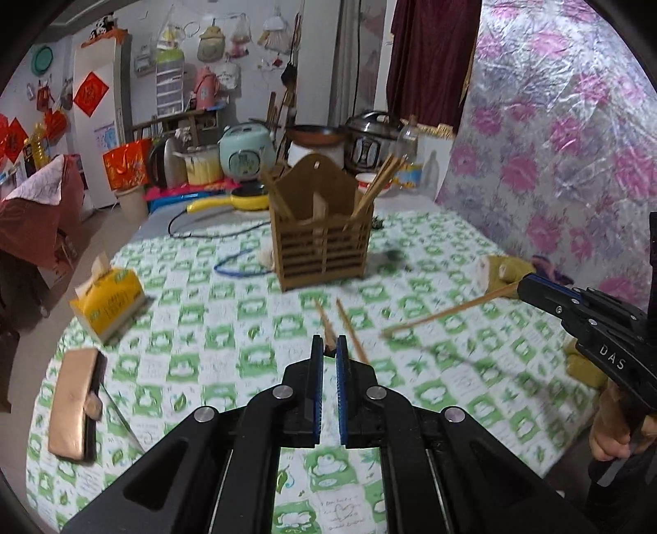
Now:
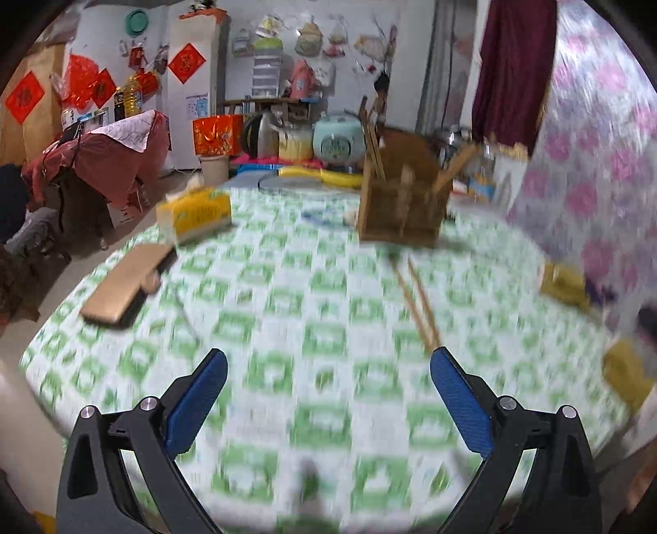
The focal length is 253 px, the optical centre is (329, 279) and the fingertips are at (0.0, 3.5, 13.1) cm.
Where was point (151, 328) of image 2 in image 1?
[112, 458]
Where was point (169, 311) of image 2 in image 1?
[119, 437]
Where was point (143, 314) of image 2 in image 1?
[100, 443]
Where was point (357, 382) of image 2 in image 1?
[309, 474]
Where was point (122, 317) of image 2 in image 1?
[85, 450]
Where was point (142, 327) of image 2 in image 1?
[105, 457]
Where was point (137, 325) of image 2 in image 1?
[100, 456]
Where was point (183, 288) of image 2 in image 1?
[122, 403]
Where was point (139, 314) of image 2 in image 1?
[96, 443]
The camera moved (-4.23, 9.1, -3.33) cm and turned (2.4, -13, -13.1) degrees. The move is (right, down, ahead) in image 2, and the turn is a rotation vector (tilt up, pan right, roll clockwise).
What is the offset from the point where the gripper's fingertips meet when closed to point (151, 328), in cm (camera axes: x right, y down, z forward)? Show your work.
Same point in image 1: (112, 458)
Lens distortion: too large to triangulate
Depth ≈ 21.5 cm
Right of the camera ≈ -18.8 cm
Down from the camera ≈ 5.1 cm
Offset = (right, down, depth) - fingertips = (-18.8, 5.1, 21.5) - (0.0, 3.5, 13.1) = (-18.8, 1.6, 8.4) cm
Would the fingertips close on that exact spot? no
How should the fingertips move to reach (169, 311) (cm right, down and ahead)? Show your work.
Same point in image 1: (119, 437)
Lens distortion: too large to triangulate
Depth ≈ 23.5 cm
Right of the camera ≈ -17.5 cm
Down from the camera ≈ 3.5 cm
Offset = (right, down, depth) - fingertips = (-17.5, 3.5, 23.5) - (0.0, 3.5, 13.1) = (-17.5, 0.0, 10.4) cm
Would the fingertips close on that exact spot? no
